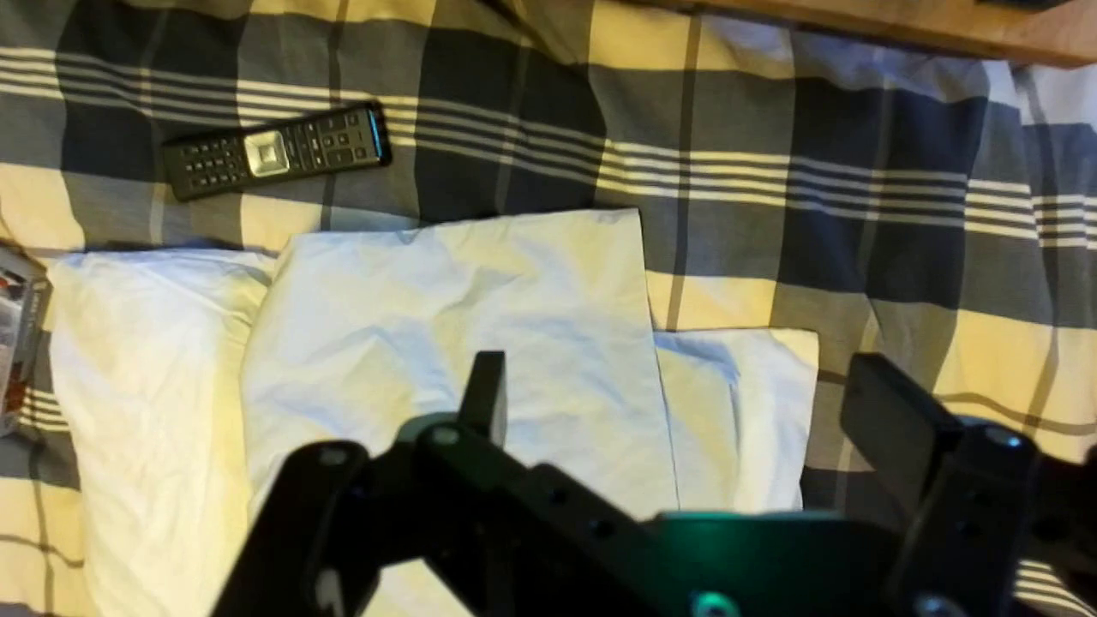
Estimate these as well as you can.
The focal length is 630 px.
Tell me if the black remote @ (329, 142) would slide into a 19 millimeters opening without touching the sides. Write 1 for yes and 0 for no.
0

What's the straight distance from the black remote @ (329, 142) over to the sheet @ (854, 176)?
412 millimeters

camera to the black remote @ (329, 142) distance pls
515 millimeters

